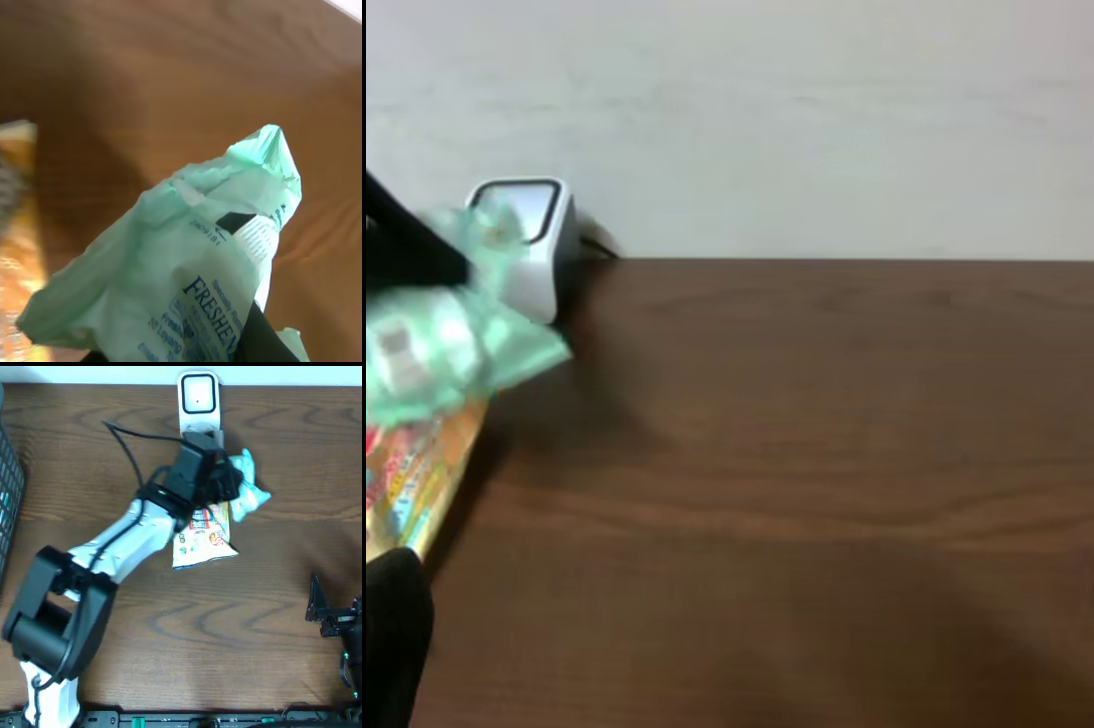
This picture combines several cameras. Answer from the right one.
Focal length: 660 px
Depth-wise, along the approach, the green packet at (433, 332) lies in front of the fingers by 18.5 cm.
The side of the gripper that the green packet at (433, 332) is on is the left.
